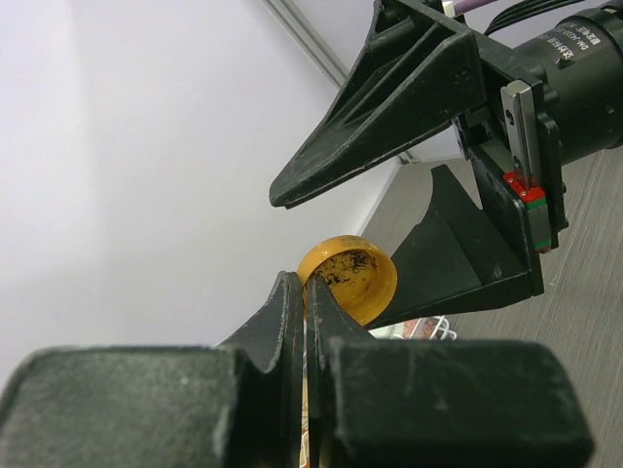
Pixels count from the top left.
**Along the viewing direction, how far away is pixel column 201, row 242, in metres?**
0.692 metres.

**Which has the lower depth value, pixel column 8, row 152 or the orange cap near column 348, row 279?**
The orange cap near column 348, row 279.

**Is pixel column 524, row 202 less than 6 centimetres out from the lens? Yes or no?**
No.

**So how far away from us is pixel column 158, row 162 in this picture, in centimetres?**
64.5 centimetres.

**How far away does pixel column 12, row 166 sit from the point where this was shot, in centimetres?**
54.1 centimetres.

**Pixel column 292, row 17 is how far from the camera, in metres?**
0.731 metres.

